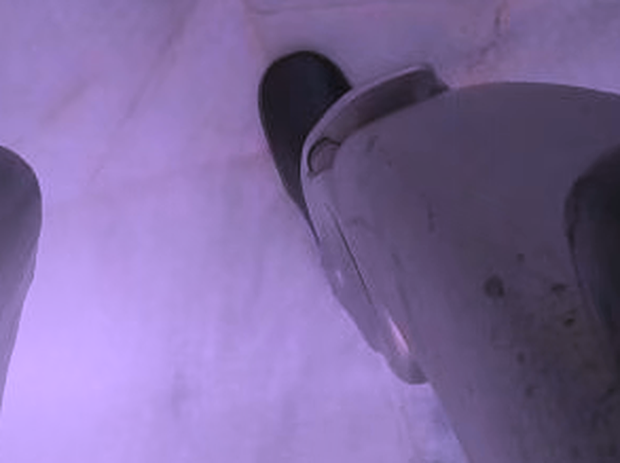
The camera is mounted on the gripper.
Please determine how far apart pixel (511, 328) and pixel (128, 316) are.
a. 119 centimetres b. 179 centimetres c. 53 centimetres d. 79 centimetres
c
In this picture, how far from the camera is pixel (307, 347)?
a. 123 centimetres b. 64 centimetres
b
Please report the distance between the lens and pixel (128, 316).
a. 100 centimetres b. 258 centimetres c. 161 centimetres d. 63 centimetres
d
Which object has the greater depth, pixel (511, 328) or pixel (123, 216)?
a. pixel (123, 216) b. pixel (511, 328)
a
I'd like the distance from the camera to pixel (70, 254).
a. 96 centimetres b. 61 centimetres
b
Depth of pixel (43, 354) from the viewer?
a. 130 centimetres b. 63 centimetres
b
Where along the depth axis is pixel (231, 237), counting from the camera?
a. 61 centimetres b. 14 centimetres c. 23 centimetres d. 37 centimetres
a
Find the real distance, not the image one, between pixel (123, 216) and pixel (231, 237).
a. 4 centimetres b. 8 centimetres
b
